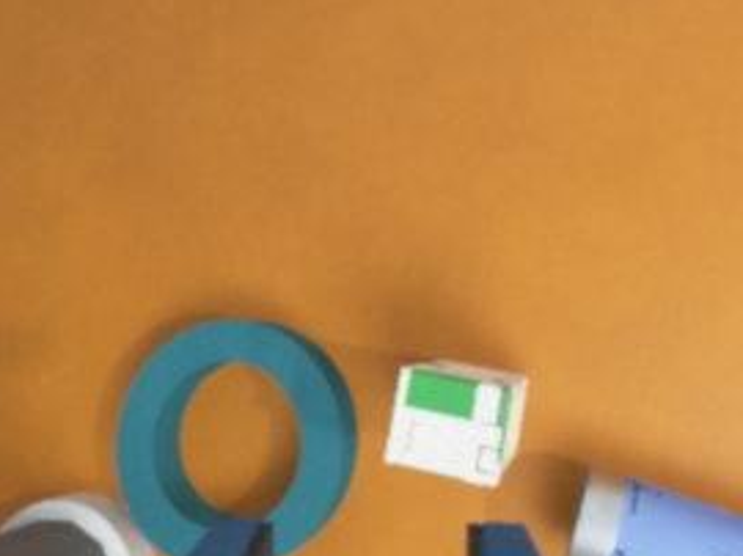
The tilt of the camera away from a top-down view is 18 degrees.
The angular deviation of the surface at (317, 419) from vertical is 90 degrees.
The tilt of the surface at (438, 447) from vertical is 90 degrees.
